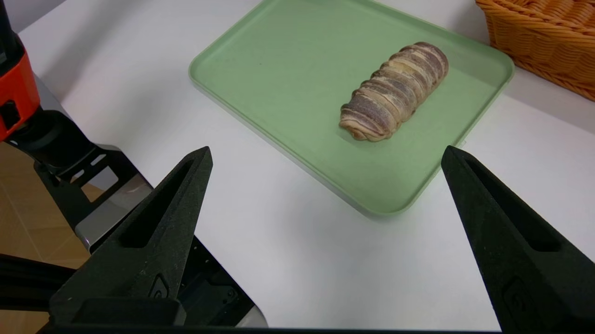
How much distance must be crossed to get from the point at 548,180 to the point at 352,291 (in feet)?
0.756

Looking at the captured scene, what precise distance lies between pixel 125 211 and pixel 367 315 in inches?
16.52

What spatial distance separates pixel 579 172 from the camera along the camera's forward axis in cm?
30.3

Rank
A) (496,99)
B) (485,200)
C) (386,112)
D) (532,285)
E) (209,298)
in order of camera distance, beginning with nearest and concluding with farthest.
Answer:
(532,285), (485,200), (386,112), (496,99), (209,298)

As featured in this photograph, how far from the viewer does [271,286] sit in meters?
0.309

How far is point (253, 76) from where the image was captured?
0.438 meters

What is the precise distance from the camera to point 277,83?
1.394 ft

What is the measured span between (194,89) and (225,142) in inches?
4.58

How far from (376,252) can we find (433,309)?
0.229 feet

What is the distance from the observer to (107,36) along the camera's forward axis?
0.554 meters

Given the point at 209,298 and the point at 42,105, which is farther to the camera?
the point at 42,105

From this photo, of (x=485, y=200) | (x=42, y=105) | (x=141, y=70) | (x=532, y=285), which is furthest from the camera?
(x=42, y=105)

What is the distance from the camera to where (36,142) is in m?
0.498

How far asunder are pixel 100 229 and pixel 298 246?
1.209 feet

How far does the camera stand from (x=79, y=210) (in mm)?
521

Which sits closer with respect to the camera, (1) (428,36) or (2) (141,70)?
(1) (428,36)

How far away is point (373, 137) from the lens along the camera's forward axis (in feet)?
1.099

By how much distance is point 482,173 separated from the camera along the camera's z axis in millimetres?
99

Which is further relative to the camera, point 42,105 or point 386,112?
point 42,105

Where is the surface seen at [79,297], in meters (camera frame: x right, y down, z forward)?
(-0.045, 0.026, 0.061)

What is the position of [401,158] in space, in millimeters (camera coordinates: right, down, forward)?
(116, -12, 342)

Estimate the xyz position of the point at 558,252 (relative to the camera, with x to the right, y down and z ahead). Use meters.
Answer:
(0.063, 0.020, 0.072)

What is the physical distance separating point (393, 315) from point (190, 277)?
0.280m
